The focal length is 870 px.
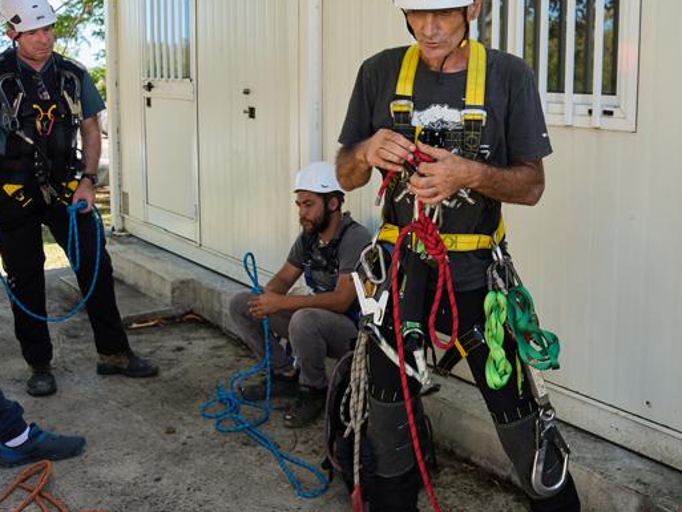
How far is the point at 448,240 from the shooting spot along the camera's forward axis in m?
2.85

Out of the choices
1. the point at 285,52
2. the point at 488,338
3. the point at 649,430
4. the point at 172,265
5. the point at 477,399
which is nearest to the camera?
the point at 488,338

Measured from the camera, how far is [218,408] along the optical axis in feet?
16.9

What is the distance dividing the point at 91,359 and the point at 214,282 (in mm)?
1223

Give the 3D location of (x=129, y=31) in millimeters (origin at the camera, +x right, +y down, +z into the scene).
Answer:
(-1986, -2192, 8872)

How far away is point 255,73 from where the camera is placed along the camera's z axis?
659cm

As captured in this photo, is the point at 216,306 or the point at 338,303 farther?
the point at 216,306

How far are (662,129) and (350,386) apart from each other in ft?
5.24

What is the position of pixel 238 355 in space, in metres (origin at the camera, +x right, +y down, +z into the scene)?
(-0.64, 0.65, 6.17)

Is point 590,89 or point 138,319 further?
point 138,319

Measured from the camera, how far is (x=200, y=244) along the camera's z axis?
25.3 feet

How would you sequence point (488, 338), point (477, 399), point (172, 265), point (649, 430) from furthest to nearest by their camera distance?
point (172, 265), point (477, 399), point (649, 430), point (488, 338)

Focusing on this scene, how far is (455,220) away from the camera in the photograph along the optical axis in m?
2.85

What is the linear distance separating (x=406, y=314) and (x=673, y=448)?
1.46 m

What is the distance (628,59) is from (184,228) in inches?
206

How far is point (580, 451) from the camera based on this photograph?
3.75 metres

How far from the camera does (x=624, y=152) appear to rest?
3.57 meters

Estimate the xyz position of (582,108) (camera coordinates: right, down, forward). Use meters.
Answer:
(1.07, -0.66, 3.74)

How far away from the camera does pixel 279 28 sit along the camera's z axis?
618 cm

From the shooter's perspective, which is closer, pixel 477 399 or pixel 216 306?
pixel 477 399

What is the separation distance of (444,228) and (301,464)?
189 cm

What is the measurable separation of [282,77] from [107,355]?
2.11 meters

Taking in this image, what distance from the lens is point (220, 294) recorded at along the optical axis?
6.77 metres
